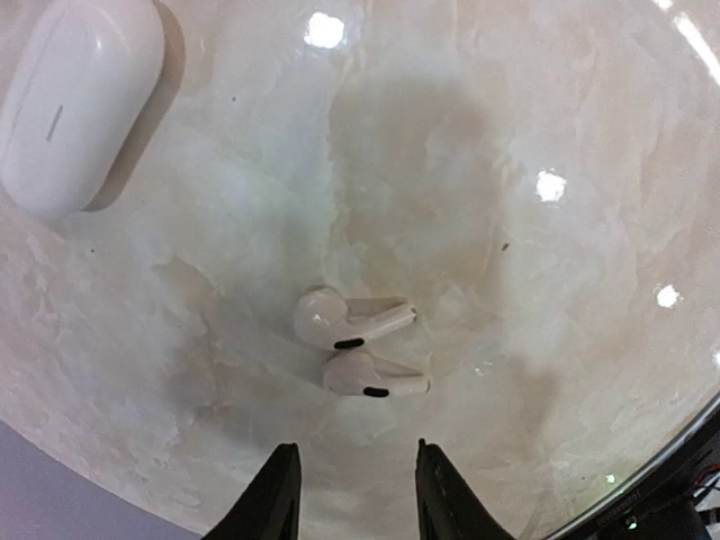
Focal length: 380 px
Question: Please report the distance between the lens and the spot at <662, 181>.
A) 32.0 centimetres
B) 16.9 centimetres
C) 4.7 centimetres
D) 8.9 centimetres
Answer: D)

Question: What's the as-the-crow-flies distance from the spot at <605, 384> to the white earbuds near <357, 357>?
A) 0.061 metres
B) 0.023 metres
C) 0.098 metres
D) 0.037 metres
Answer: C)

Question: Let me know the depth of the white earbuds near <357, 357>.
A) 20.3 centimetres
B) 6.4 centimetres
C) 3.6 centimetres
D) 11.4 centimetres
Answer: D)

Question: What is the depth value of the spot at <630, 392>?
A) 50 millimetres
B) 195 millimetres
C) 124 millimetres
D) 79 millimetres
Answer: C)

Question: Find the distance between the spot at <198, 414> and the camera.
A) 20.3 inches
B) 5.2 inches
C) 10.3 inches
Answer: B)

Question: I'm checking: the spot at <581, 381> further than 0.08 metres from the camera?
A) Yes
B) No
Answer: A)

